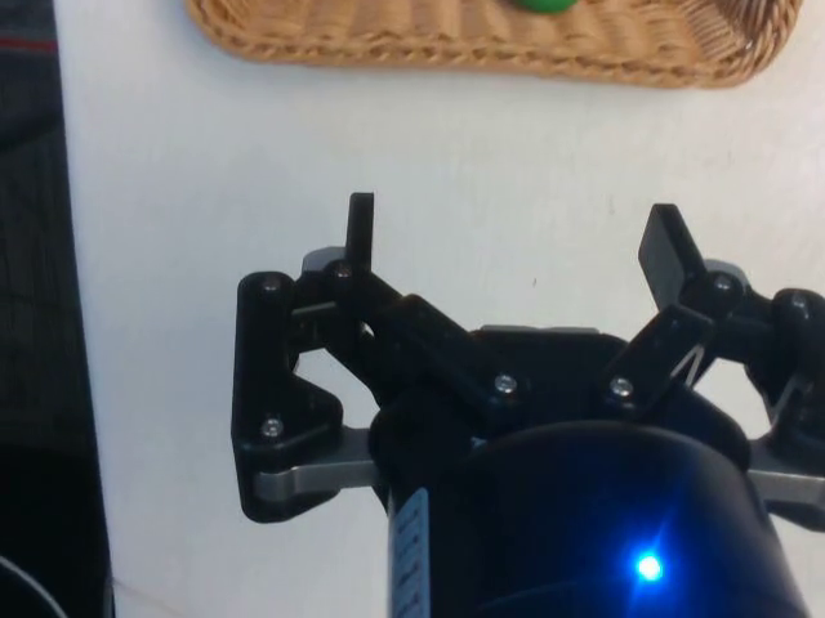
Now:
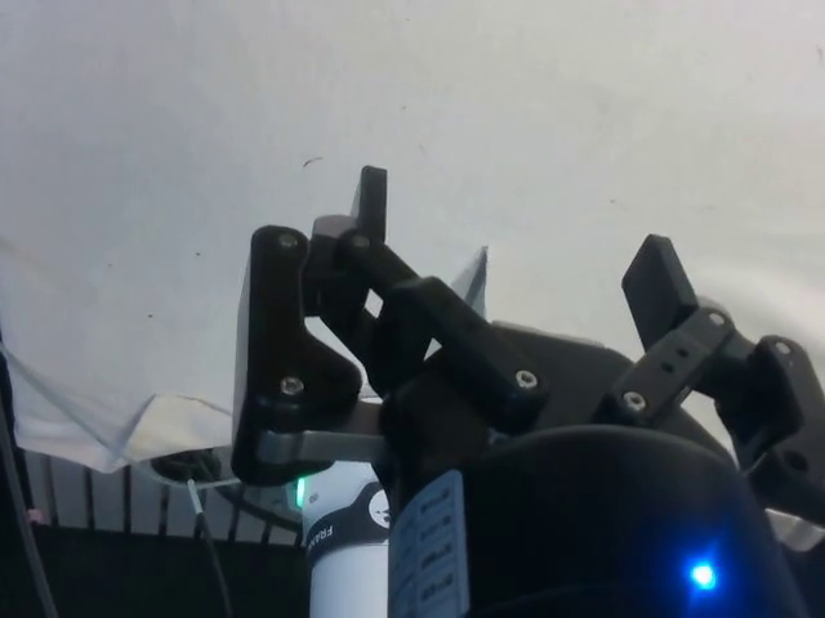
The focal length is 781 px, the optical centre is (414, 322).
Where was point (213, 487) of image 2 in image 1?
out of view
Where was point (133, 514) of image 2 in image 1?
out of view
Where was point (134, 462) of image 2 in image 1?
out of view
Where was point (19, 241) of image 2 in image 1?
out of view
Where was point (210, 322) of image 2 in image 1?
out of view
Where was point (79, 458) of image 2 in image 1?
out of view
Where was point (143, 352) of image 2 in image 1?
out of view
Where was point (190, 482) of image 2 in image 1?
out of view
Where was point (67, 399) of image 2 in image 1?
out of view
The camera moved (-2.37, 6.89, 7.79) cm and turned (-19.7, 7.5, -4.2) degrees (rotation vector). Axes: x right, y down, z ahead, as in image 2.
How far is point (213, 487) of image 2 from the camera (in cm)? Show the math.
In image 1: out of view, so can't triangulate
Estimated depth ≈ 84.0 cm
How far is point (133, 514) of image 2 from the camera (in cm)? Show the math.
In image 1: out of view, so can't triangulate
Estimated depth ≈ 90.0 cm
